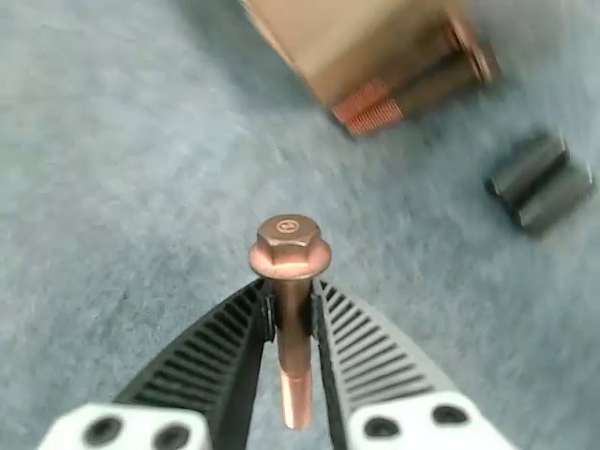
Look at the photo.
1. Please report the distance between the lens and the surface at (241, 228). Use a full sentence.
The depth of the surface at (241, 228) is 23.8 cm.
2. Looking at this photo, would you say the surface at (209, 335) is nearer to the camera than the surface at (347, 101)?
yes
3. What depth would a depth sensor at the camera report for the surface at (86, 314)? Use a full sentence.
The surface at (86, 314) has a depth from the camera of 25.9 cm.
